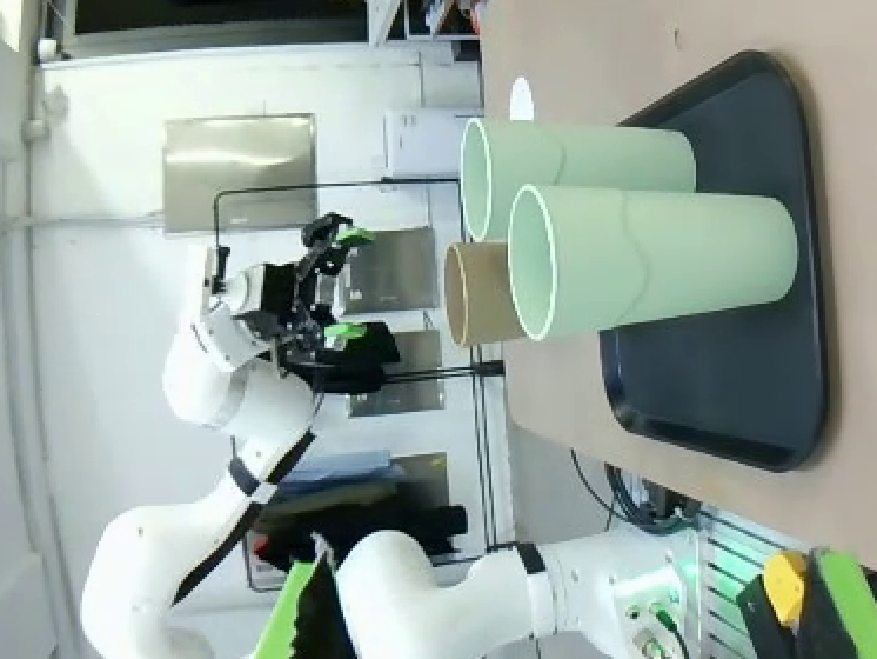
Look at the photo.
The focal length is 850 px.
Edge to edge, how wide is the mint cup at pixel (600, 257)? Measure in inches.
2.7 inches.
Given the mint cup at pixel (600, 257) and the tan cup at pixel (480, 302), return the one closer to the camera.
The mint cup.
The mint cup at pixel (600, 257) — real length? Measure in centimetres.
17.0 centimetres.
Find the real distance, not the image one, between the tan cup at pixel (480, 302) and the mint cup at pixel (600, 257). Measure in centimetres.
23.8 centimetres.
